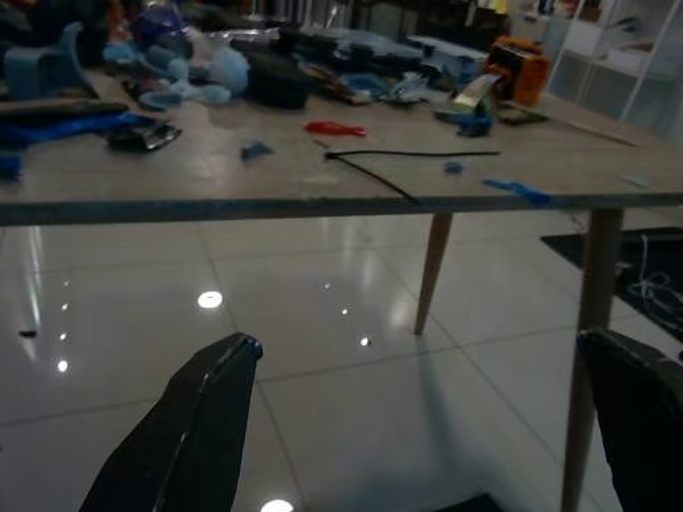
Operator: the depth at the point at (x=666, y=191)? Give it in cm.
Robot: 58.3
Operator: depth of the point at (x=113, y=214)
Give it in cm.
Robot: 37.8
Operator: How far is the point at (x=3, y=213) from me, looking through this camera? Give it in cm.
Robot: 35.2
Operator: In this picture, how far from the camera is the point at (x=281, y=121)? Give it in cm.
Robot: 57.9
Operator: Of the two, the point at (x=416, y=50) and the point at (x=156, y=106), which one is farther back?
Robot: point at (x=416, y=50)
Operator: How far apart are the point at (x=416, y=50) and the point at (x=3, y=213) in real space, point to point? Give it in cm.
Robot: 71.6
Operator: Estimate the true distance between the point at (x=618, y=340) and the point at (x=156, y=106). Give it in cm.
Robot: 52.8
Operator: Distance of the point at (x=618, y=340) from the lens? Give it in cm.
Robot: 9.5
